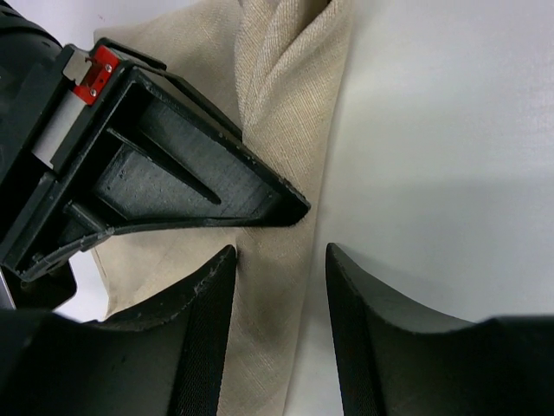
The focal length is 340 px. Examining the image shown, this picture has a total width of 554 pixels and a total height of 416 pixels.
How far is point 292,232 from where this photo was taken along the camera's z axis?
15.1 cm

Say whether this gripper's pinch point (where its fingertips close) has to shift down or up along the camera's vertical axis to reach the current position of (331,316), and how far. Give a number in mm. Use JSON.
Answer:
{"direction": "down", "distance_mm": 22}

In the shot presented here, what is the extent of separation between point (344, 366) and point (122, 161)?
0.350ft

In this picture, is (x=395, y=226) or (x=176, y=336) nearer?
(x=176, y=336)

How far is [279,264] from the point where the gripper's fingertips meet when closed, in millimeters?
7

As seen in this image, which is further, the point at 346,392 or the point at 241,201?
the point at 241,201

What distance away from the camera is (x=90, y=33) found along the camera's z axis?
0.961ft

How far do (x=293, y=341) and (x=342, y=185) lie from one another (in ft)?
0.255

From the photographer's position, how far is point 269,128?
0.457 feet

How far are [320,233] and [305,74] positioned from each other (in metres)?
0.068

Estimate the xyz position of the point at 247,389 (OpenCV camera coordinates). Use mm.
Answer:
(-17, 88, 165)

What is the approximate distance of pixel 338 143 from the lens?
0.478 ft

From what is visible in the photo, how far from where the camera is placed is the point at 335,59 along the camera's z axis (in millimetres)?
133

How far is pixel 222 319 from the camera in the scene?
11.5 cm

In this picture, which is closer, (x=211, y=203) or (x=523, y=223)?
(x=523, y=223)

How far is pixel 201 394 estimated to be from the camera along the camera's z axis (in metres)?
0.088

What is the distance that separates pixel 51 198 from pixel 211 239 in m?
0.089

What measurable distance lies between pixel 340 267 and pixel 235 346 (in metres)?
0.080

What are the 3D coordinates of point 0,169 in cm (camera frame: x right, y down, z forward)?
(-10.0, -1.4, 12.0)

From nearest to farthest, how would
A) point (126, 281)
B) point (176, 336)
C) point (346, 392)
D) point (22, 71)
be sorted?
point (176, 336) → point (346, 392) → point (22, 71) → point (126, 281)

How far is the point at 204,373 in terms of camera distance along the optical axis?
9.1 centimetres

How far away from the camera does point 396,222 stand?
0.435ft

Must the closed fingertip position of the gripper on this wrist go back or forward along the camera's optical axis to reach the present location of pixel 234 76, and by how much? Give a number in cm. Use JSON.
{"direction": "forward", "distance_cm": 3.2}

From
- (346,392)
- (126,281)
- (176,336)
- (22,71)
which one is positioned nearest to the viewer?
(176,336)

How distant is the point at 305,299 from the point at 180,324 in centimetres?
10.1

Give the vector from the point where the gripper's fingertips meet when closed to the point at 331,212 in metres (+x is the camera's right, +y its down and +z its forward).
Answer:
(0.024, -0.017, 0.002)

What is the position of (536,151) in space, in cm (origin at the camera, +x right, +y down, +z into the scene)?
(7.8, -1.8, 10.2)
